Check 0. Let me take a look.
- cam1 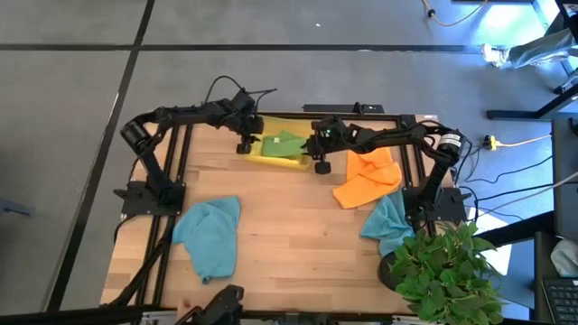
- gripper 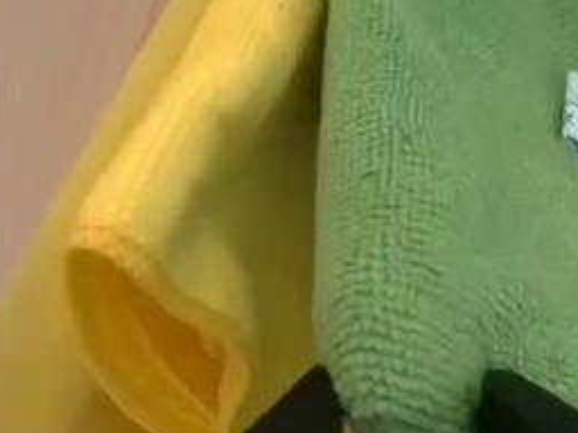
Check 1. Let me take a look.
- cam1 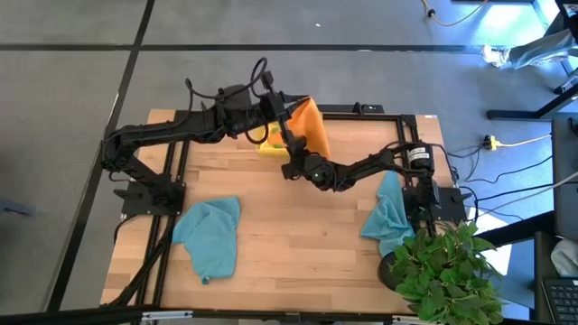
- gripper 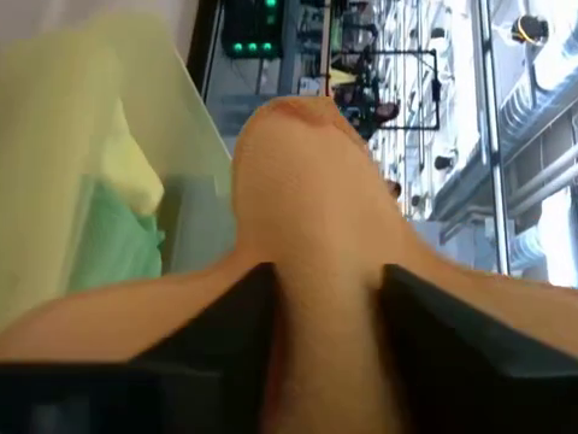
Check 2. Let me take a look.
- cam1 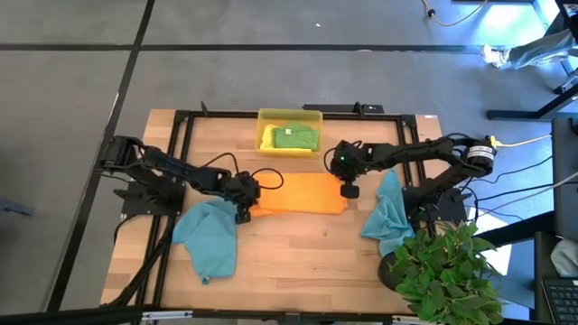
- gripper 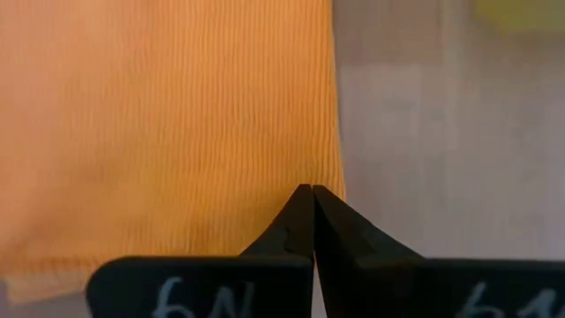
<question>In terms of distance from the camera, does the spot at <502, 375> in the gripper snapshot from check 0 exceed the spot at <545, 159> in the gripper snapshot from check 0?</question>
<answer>No.</answer>
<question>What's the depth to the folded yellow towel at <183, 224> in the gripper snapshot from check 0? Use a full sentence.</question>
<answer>The picture puts the folded yellow towel at <183, 224> in the gripper snapshot from check 0 at a depth of 0.109 m.</answer>
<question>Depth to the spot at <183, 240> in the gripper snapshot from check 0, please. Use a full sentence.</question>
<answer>The spot at <183, 240> in the gripper snapshot from check 0 appears at a camera distance of 0.109 m.</answer>
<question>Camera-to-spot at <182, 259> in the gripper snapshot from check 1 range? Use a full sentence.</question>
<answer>The distance from the camera to the spot at <182, 259> in the gripper snapshot from check 1 comes out to 0.312 m.</answer>
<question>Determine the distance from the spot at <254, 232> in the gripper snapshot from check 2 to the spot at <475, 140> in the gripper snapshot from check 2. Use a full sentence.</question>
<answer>The straight-line distance between the spot at <254, 232> in the gripper snapshot from check 2 and the spot at <475, 140> in the gripper snapshot from check 2 is 0.106 m.</answer>
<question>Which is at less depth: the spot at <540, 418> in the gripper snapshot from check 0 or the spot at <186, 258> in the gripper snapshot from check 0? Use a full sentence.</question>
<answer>Between the spot at <540, 418> in the gripper snapshot from check 0 and the spot at <186, 258> in the gripper snapshot from check 0, the one closer to the camera is the spot at <540, 418> in the gripper snapshot from check 0.</answer>
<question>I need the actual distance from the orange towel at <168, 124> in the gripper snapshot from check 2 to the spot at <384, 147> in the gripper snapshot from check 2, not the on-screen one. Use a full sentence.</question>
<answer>The direct distance between the orange towel at <168, 124> in the gripper snapshot from check 2 and the spot at <384, 147> in the gripper snapshot from check 2 works out to 0.092 m.</answer>
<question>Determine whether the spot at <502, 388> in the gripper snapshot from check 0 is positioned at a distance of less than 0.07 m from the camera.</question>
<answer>No.</answer>
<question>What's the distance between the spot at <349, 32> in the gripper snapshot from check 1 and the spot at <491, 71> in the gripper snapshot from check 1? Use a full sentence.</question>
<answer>The real-world distance between the spot at <349, 32> in the gripper snapshot from check 1 and the spot at <491, 71> in the gripper snapshot from check 1 is approximately 1.700 m.</answer>
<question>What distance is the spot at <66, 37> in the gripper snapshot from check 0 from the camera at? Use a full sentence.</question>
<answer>The spot at <66, 37> in the gripper snapshot from check 0 sits 0.204 m from the camera.</answer>
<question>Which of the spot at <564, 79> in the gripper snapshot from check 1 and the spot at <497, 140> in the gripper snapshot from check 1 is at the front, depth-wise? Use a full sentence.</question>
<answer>When the spot at <564, 79> in the gripper snapshot from check 1 and the spot at <497, 140> in the gripper snapshot from check 1 are compared by distance to the camera, the closer is the spot at <564, 79> in the gripper snapshot from check 1.</answer>
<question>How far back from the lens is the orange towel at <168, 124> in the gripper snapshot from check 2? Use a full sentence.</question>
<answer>The orange towel at <168, 124> in the gripper snapshot from check 2 has a depth from the camera of 0.119 m.</answer>
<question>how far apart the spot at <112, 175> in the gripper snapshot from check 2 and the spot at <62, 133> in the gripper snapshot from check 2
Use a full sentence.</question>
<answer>The distance separating the spot at <112, 175> in the gripper snapshot from check 2 and the spot at <62, 133> in the gripper snapshot from check 2 is roughly 0.026 m.</answer>
